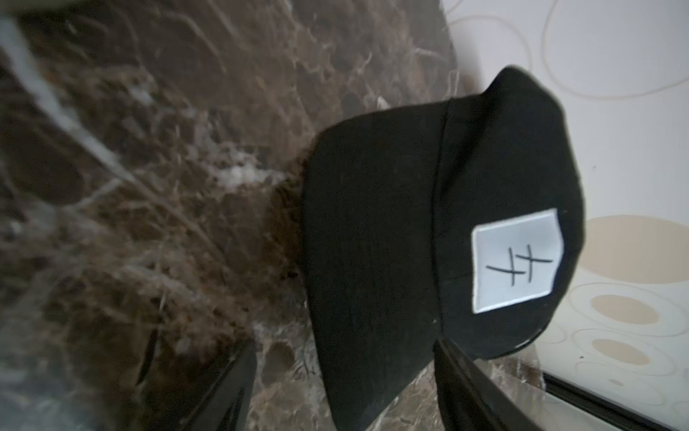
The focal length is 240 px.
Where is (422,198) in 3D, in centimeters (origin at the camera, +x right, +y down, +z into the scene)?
(4.1, -0.8, 12.2)

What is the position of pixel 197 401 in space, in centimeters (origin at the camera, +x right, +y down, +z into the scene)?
(-3.8, 4.7, 6.4)

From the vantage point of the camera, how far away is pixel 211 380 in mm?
71

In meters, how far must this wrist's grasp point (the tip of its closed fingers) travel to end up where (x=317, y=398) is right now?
0.05

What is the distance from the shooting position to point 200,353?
0.283ft

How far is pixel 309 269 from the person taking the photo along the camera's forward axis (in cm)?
10.1

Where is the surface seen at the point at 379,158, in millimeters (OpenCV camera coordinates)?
(19, -26, 119)

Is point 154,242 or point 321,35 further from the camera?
point 321,35

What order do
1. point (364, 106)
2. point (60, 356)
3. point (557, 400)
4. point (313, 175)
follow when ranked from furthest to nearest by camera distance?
point (557, 400)
point (364, 106)
point (313, 175)
point (60, 356)

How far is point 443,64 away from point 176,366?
22.4cm

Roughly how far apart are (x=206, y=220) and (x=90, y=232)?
0.095ft

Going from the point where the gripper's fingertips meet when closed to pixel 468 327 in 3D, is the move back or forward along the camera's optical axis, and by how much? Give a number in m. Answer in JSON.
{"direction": "forward", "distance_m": 0.039}

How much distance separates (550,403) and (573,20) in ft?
2.28

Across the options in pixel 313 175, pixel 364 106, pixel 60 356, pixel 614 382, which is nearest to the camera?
pixel 60 356

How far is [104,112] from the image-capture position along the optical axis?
6.8 cm

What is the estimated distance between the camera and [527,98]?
5.31 inches

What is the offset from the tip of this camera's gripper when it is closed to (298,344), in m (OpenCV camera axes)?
(-0.020, 0.007, 0.018)

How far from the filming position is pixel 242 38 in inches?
3.54

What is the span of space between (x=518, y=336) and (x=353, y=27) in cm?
19.0

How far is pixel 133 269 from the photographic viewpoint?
74 mm

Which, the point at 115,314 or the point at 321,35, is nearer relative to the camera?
the point at 115,314

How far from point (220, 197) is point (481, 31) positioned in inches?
9.52

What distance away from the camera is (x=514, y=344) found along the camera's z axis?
14.9 centimetres

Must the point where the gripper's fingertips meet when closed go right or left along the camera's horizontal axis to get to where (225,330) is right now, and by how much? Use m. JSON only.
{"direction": "left", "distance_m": 0.044}

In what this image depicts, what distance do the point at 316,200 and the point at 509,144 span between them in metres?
0.11

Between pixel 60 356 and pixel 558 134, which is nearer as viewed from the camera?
pixel 60 356

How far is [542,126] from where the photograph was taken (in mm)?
134
